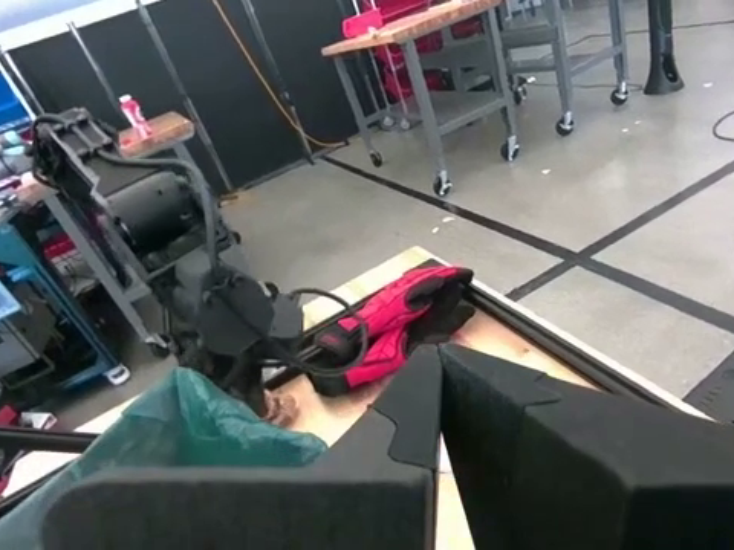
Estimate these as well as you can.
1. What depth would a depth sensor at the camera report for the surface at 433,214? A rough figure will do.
around 3.0 metres
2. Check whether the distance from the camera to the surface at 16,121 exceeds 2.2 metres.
yes
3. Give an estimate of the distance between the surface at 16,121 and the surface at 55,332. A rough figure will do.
around 1.9 metres
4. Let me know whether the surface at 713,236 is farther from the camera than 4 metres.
no
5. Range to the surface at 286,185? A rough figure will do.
around 4.7 metres
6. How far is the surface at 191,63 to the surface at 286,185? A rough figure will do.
around 1.3 metres
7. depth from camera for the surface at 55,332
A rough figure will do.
around 2.6 metres
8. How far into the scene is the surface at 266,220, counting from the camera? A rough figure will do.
around 4.0 metres
